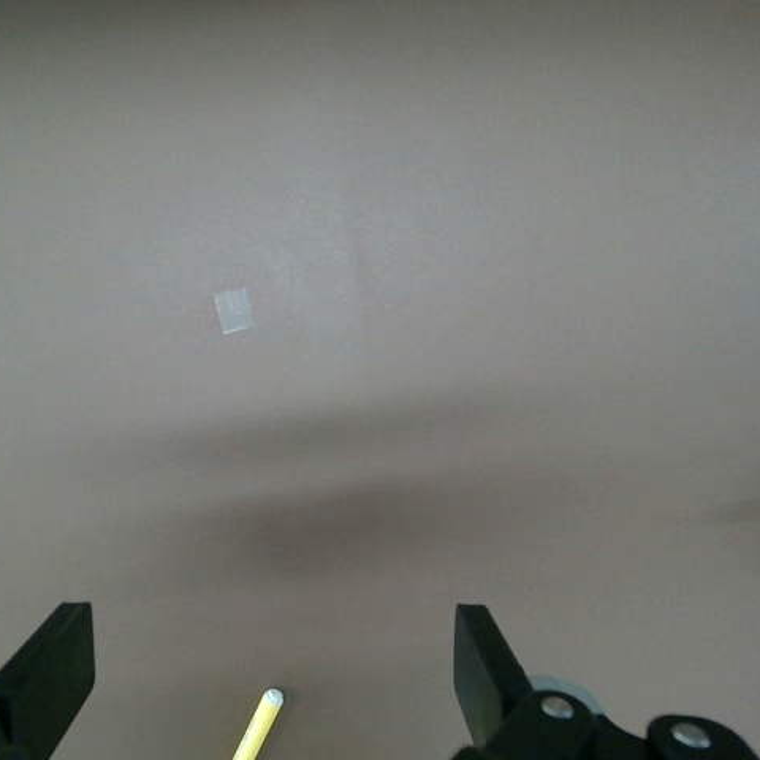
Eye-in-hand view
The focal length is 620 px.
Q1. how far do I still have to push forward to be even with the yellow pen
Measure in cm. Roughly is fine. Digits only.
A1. 29

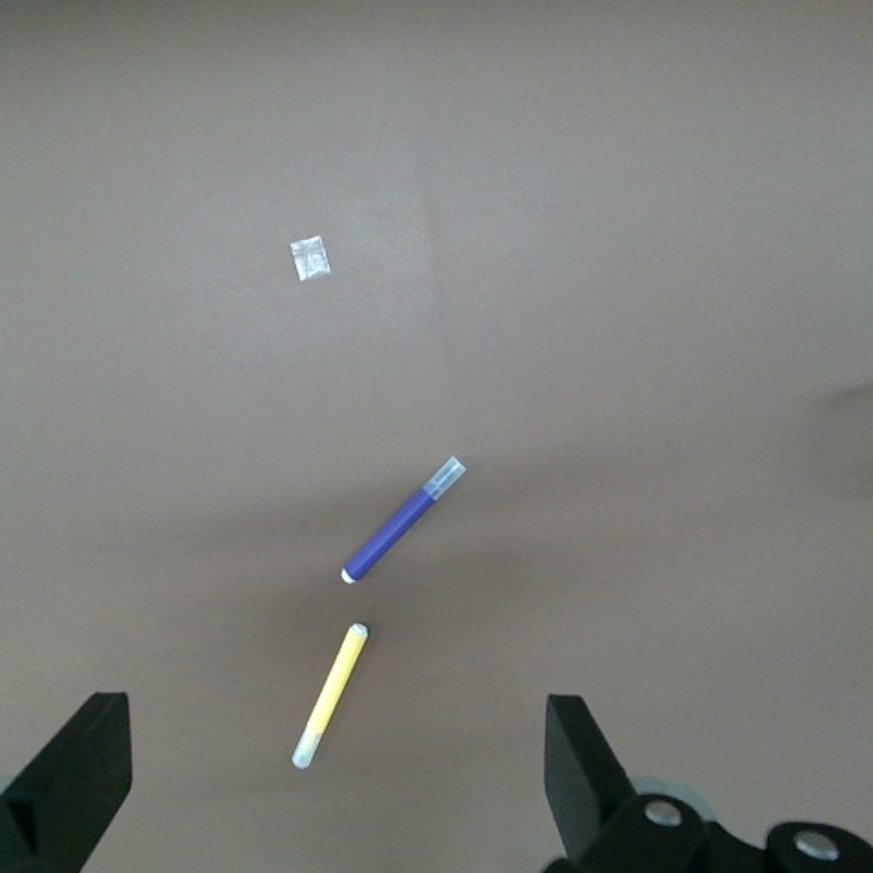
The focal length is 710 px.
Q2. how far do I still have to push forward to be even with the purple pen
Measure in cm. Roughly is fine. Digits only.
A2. 39

